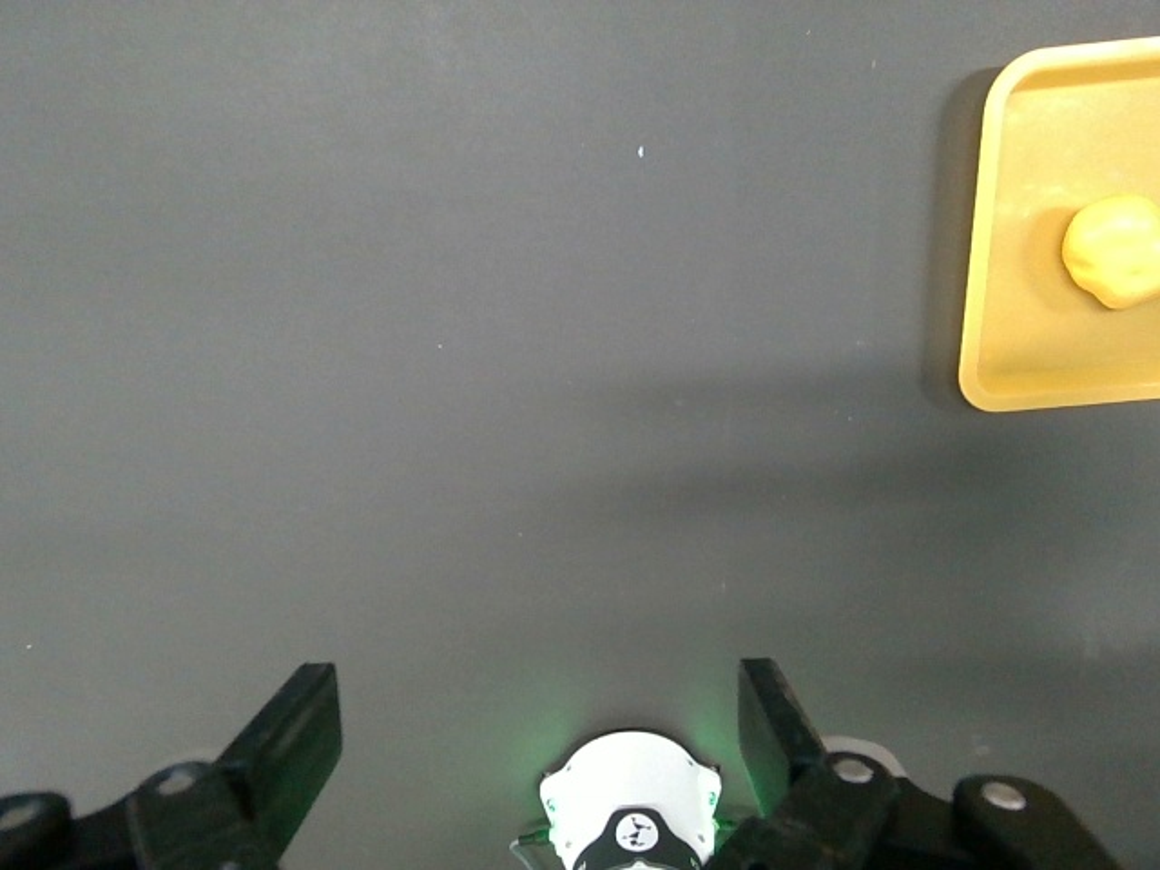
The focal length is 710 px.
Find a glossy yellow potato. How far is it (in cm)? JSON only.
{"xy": [1113, 234], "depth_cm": 49.9}
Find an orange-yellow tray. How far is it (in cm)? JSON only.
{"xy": [1073, 109], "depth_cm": 51.0}
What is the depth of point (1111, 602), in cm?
65.5
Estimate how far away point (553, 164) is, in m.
0.526
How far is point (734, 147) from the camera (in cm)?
52.2
